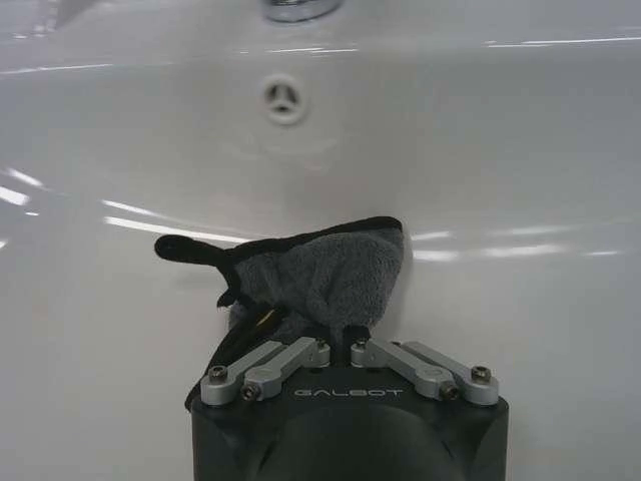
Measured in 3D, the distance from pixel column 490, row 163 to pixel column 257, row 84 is 14.0 centimetres.
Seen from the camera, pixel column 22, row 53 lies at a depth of 26.1 centimetres.
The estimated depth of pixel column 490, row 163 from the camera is 21.7 centimetres.
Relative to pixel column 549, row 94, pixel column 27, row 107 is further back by 7.7 centimetres.
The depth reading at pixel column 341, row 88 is 21.4 centimetres.
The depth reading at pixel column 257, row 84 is 22.5 centimetres.
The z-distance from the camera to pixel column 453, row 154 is 21.9 centimetres.
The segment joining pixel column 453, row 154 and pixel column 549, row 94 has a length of 5.3 centimetres.
